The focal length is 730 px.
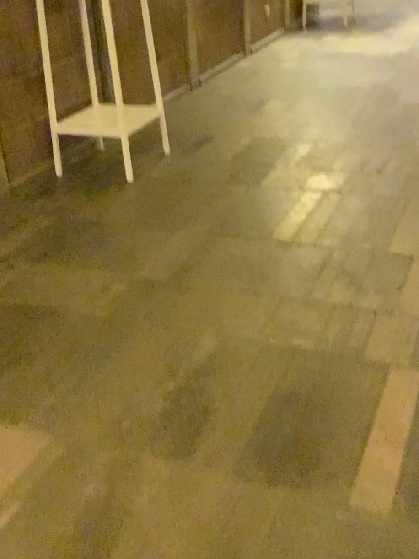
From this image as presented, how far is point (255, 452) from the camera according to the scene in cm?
201

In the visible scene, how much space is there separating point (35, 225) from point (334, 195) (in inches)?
56.7

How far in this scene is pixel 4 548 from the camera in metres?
1.78

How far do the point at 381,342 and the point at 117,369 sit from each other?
861 mm

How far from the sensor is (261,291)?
2.78 metres

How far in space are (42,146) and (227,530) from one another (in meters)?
2.79

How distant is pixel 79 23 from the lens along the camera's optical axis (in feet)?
13.6

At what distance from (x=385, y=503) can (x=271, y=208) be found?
186cm

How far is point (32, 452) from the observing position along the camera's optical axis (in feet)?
6.78

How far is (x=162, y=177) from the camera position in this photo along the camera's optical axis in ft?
13.0

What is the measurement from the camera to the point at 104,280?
2.94 metres

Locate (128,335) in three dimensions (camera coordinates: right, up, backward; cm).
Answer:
(-28, -19, -254)

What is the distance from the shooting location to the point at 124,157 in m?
3.85

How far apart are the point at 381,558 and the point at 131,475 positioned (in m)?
0.66

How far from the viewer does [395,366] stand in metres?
2.29

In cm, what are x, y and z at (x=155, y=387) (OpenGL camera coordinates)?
(-16, -32, -227)

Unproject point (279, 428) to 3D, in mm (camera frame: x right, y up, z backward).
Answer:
(194, -412, -2082)
